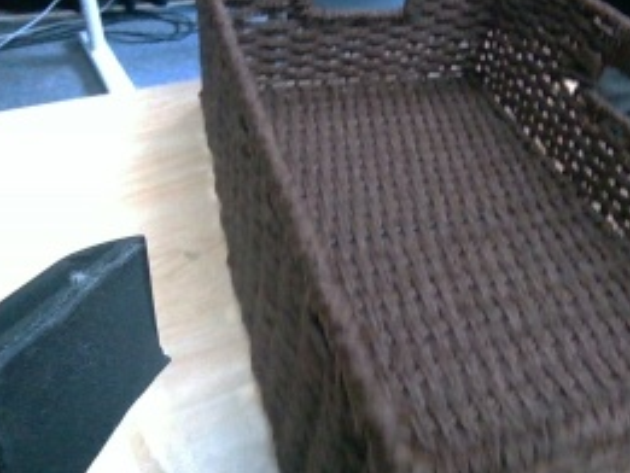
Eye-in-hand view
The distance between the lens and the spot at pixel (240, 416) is 24.2 centimetres.
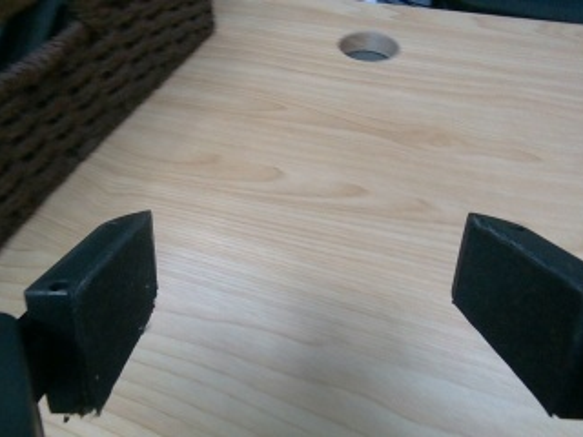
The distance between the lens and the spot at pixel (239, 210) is 22.0 centimetres.
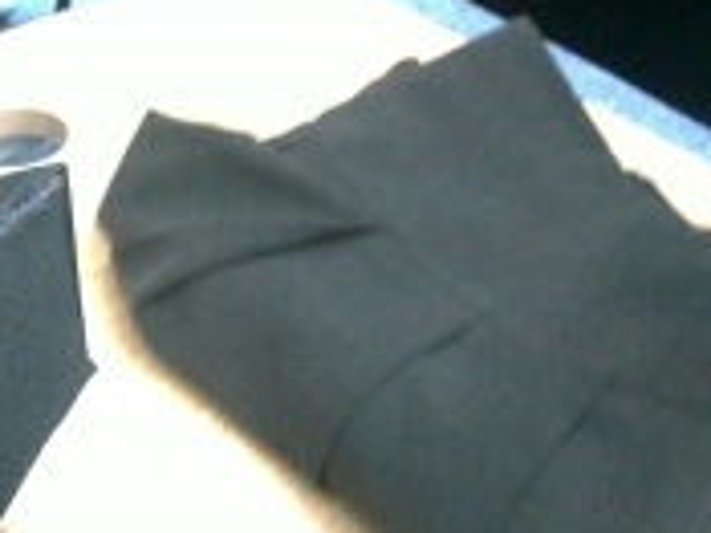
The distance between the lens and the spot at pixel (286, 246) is 31.3 centimetres.
